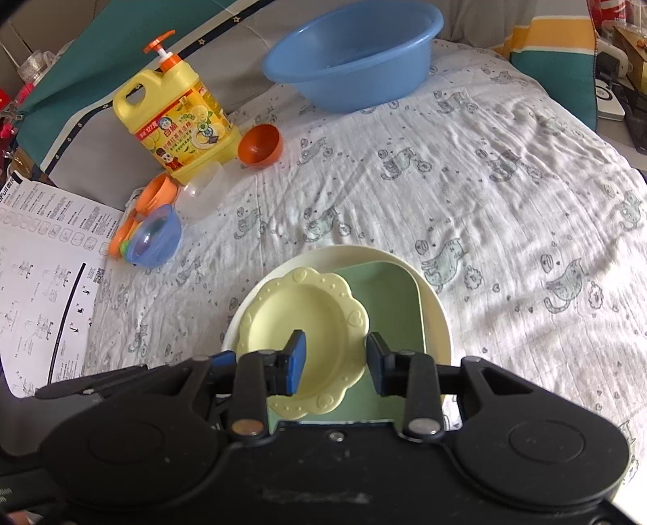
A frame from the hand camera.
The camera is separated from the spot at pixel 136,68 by 440 millimetres.
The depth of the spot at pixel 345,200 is 303 millimetres.
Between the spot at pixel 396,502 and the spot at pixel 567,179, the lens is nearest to the spot at pixel 396,502.
